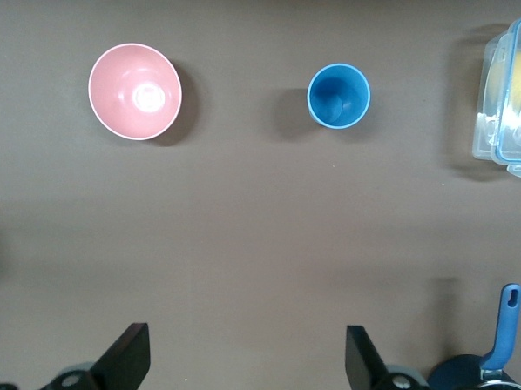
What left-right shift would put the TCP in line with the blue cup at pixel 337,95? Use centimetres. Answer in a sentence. Centering the tool tip on the blue cup at pixel 337,95 calls for a sideways translation of 11.5 cm right.
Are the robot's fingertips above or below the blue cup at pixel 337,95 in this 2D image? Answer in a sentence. The robot's fingertips appear below the blue cup at pixel 337,95 in the 2D image.
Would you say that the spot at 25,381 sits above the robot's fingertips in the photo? No.
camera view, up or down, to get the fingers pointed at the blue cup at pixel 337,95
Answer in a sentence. In the gripper's camera frame, the direction toward the blue cup at pixel 337,95 is up.
